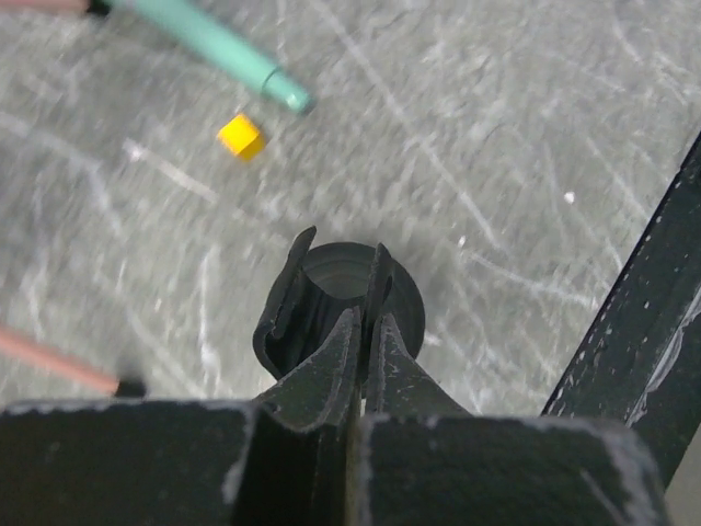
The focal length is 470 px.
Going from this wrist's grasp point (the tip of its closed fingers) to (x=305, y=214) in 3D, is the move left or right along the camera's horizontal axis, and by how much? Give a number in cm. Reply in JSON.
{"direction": "left", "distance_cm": 4.6}

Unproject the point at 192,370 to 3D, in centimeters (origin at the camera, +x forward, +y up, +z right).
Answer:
(40.4, -9.0, -13.0)

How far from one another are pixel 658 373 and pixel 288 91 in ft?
1.303

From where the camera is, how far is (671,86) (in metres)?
0.416

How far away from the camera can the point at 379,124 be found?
0.424 m

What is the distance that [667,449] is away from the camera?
371mm

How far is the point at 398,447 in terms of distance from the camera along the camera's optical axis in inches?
1.26

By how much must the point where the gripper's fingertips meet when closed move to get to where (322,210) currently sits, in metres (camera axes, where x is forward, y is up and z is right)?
(0.267, 0.064, -0.031)

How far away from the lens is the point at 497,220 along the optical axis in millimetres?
408

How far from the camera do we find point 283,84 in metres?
0.407

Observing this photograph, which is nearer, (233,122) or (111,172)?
(233,122)

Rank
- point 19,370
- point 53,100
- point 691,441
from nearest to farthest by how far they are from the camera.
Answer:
point 691,441, point 19,370, point 53,100

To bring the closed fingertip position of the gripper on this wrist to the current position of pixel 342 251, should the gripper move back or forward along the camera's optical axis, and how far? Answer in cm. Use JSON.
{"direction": "forward", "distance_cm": 19.8}

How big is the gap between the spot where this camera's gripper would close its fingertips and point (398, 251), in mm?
263

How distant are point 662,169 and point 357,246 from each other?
29.4 cm

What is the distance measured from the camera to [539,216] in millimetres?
406

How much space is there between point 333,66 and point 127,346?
11.90 inches

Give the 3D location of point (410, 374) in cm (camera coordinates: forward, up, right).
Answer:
(9.3, -2.2, 1.2)

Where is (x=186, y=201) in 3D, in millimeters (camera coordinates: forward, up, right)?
(423, 54, -141)

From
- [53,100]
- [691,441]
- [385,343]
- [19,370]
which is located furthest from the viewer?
[53,100]

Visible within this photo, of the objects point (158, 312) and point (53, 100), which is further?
point (53, 100)

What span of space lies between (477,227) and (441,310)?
7.9 cm

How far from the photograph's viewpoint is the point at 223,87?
0.435 metres

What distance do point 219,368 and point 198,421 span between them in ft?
1.274

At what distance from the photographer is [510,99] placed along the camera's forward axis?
0.422 metres

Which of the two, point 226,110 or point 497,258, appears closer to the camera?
point 497,258
